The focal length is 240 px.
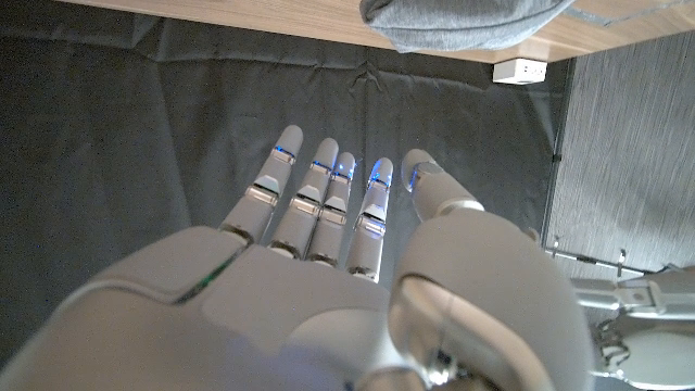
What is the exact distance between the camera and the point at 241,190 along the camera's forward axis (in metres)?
0.49

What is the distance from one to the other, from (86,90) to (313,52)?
1.250ft

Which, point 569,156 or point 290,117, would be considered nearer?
point 290,117

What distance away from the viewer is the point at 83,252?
41.5cm

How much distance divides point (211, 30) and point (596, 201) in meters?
2.10

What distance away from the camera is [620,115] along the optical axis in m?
1.30

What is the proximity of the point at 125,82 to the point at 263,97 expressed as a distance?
214 mm

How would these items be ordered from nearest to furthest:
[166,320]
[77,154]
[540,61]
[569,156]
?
[166,320]
[77,154]
[540,61]
[569,156]

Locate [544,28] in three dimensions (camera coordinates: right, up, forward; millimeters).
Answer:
(398, 315, 475)

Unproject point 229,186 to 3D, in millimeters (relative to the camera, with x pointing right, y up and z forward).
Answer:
(-227, 28, 482)

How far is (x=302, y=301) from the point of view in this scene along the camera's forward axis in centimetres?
6.0

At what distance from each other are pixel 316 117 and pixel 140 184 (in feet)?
1.13

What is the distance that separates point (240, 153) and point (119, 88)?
19.8cm

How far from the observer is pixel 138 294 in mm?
52

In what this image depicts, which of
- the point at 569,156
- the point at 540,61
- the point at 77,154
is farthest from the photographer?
the point at 569,156

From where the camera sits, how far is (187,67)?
419 millimetres

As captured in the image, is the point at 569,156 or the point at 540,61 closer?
the point at 540,61

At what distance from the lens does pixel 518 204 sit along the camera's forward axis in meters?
0.86

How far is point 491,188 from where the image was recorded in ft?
2.58

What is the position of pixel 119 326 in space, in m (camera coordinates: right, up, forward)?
(-0.044, -0.023, 0.047)

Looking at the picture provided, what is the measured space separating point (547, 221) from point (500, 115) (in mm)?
492

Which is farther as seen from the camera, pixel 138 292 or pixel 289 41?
pixel 289 41

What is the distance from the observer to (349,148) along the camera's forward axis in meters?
0.56
